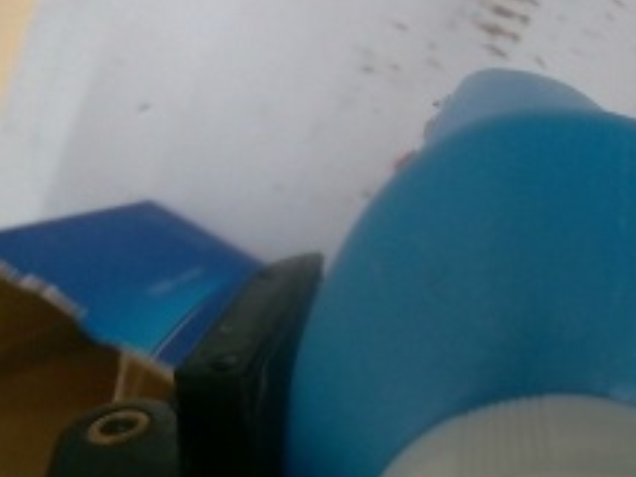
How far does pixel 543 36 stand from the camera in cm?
37.7

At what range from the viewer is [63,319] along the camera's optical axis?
447 millimetres

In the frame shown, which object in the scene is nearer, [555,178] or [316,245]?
[555,178]

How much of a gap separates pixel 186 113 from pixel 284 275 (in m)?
0.361

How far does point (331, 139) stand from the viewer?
0.422m

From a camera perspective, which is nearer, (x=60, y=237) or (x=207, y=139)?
(x=60, y=237)

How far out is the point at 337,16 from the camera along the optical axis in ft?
1.335

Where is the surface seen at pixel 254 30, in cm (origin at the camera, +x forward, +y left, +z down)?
(42.3, 3.8, -13.2)

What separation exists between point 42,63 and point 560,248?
0.458 m

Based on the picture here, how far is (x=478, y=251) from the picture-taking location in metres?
0.068

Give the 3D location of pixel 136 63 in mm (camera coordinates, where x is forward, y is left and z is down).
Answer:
(445, 114, -113)

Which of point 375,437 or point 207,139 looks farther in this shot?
point 207,139

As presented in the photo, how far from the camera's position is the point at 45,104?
0.465 meters

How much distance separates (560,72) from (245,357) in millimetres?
358

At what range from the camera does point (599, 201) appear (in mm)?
68

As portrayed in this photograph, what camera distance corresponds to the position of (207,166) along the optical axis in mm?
446

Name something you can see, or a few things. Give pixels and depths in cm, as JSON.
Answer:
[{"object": "blue bottle", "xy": [546, 304], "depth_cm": 6.4}]
